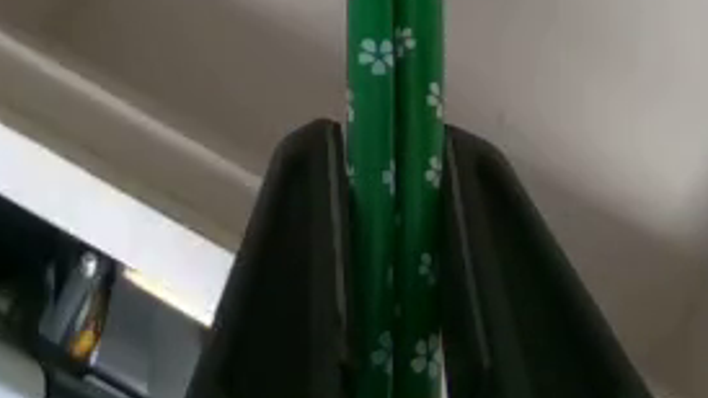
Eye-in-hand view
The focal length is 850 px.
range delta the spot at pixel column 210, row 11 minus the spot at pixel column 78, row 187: 16.6 cm
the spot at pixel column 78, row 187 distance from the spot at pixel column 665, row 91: 29.0 cm
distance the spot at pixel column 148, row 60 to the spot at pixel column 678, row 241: 26.6 cm
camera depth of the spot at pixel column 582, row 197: 40.6 cm
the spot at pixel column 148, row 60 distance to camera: 39.6 cm
